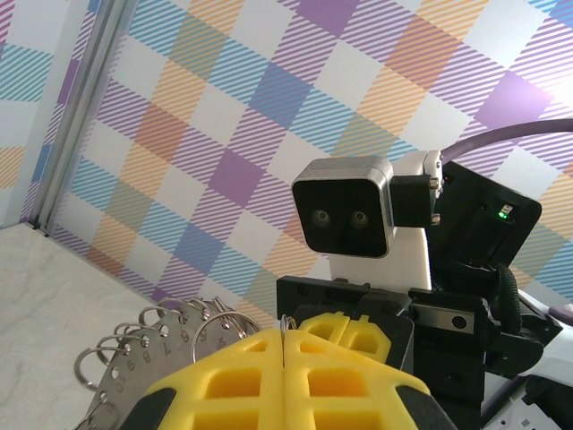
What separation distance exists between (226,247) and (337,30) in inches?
17.99

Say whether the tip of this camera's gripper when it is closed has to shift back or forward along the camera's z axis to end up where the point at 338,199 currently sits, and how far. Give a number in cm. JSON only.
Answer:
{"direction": "forward", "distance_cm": 6.6}

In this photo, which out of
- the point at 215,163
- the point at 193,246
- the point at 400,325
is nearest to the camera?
the point at 400,325

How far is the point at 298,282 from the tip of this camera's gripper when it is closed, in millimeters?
94

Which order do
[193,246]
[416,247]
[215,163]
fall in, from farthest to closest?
[193,246]
[215,163]
[416,247]

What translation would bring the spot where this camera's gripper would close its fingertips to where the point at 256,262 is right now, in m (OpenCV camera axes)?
(-0.052, 0.061, 0.636)

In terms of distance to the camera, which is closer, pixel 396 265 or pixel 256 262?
pixel 396 265

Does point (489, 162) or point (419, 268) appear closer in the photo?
point (419, 268)

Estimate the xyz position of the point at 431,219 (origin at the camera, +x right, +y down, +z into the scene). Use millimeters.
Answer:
(66, 1, 153)

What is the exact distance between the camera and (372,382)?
65mm

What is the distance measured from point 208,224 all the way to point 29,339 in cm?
34.9

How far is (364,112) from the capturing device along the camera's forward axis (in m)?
0.620

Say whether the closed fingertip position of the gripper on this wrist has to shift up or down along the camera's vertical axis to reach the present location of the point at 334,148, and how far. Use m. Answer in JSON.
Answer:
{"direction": "up", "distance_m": 0.160}

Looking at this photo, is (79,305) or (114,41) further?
(114,41)

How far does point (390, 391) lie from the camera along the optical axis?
6.2 centimetres

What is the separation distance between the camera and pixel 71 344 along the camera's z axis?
540 millimetres

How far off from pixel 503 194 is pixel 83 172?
0.777m

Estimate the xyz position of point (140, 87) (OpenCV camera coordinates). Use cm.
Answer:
(-27.4, -25.0, 67.8)

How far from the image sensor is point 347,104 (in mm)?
622

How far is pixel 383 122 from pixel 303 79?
0.162 metres

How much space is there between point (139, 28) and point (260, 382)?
2.437 feet

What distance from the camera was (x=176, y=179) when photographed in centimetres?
71.4

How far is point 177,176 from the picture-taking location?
0.712m

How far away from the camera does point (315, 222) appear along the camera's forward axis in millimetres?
172

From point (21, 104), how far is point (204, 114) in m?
0.302

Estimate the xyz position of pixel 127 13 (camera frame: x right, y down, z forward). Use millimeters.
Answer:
(-282, -370, 637)

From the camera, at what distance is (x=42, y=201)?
744 millimetres
